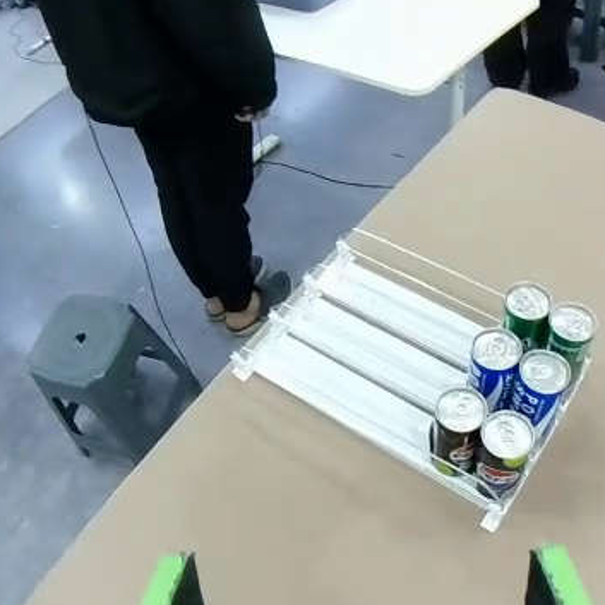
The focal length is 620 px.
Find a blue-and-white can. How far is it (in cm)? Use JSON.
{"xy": [494, 348], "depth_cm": 60.8}
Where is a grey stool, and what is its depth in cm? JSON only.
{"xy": [91, 347], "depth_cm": 141.1}
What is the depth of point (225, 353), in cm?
187.5
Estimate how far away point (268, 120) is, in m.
2.53
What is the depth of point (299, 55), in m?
1.22
